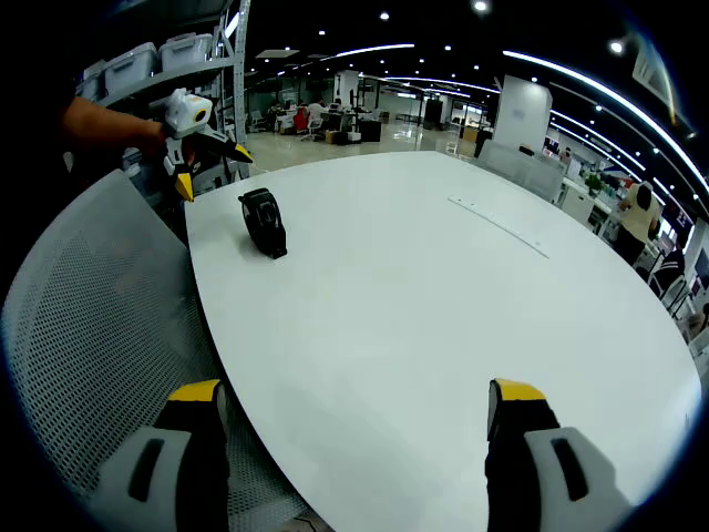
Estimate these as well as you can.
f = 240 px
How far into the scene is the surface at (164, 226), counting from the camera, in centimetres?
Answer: 29.3 centimetres
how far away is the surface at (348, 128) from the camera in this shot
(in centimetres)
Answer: 411.7 centimetres
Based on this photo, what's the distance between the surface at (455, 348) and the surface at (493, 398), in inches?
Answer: 6.0 inches
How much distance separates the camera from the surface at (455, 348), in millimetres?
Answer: 233 millimetres
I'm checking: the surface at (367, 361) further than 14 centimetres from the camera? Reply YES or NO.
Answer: YES
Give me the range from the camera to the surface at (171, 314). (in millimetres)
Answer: 221 millimetres
